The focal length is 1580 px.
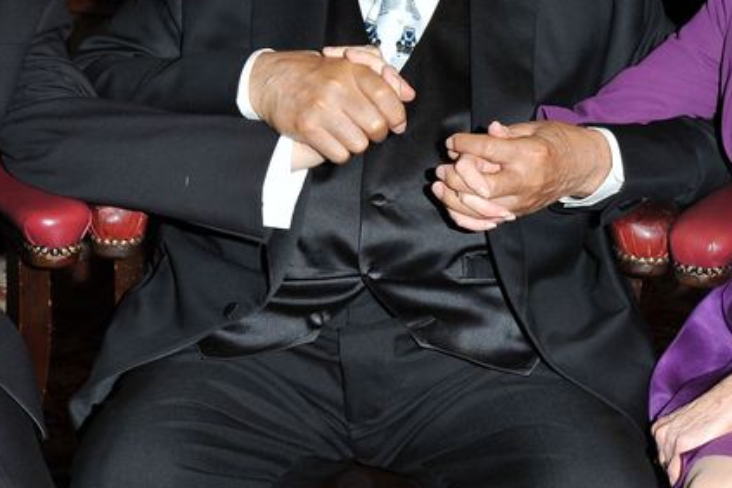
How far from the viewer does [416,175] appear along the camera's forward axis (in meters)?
1.97

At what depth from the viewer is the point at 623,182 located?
1964 mm

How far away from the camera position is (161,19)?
6.88 ft

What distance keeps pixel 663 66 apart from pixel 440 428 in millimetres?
557

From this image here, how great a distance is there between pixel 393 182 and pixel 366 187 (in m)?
0.04

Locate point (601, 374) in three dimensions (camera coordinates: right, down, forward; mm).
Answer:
(284, 157, 1946)

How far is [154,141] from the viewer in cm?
190

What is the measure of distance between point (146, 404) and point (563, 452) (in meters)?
0.49

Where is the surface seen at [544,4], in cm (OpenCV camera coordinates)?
(23, -31, 205)

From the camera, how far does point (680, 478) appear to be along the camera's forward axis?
1795 millimetres

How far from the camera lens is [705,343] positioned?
1936mm

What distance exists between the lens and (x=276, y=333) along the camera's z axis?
197cm

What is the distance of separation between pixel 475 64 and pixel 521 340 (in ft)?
1.15

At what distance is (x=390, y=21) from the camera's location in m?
2.04

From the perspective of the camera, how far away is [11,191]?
1938 mm

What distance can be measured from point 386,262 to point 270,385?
0.21m

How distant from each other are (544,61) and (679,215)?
27 centimetres

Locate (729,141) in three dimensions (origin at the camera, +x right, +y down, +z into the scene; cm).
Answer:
(46, -13, 203)
